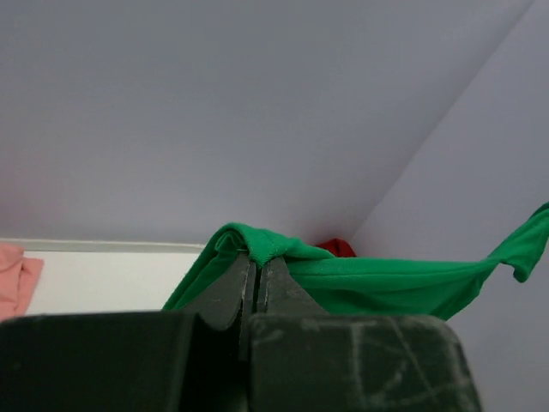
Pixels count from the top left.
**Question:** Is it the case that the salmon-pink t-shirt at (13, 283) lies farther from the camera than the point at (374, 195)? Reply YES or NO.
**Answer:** NO

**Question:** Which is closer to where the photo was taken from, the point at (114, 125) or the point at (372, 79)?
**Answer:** point at (114, 125)

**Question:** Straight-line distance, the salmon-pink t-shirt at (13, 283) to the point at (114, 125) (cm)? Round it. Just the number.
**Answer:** 35

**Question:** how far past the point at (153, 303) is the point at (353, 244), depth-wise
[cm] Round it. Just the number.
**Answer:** 47

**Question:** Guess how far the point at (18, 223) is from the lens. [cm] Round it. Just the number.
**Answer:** 72

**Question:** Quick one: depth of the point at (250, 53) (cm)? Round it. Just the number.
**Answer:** 64

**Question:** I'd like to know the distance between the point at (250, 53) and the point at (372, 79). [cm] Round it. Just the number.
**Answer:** 31

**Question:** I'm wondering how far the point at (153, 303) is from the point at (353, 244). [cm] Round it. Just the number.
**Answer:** 73

